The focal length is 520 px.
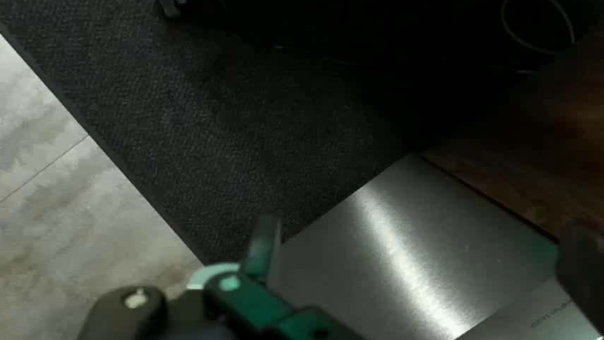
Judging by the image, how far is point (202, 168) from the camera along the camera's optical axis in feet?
4.00

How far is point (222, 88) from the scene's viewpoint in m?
1.18

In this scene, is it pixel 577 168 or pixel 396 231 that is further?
pixel 396 231

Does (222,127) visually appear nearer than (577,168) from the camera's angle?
No

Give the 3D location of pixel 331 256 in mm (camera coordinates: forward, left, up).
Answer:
(954, -55, -160)

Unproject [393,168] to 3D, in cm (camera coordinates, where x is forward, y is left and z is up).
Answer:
(117.2, -20.7, 0.4)

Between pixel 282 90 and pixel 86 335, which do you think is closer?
pixel 86 335

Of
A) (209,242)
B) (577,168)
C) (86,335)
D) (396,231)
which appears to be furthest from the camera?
(209,242)

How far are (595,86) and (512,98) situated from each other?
21.1 cm

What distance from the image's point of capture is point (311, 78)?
1194 mm

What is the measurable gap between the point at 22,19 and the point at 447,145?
0.93 metres

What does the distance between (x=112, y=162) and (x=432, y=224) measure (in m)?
0.75

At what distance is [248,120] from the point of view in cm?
120.2

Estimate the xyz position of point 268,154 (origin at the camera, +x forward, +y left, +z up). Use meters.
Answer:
(1.221, 0.078, 0.035)

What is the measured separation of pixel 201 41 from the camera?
3.798 feet

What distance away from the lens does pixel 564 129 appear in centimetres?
83.3

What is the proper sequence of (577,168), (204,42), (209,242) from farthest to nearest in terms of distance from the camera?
(209,242), (204,42), (577,168)

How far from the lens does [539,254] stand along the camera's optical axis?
596 millimetres

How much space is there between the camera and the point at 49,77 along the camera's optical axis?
3.744 ft

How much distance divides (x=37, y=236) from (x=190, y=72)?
20.56 inches

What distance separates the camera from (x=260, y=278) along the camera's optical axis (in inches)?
4.88

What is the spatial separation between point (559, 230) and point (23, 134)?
1089mm

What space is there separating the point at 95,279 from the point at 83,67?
1.625 ft
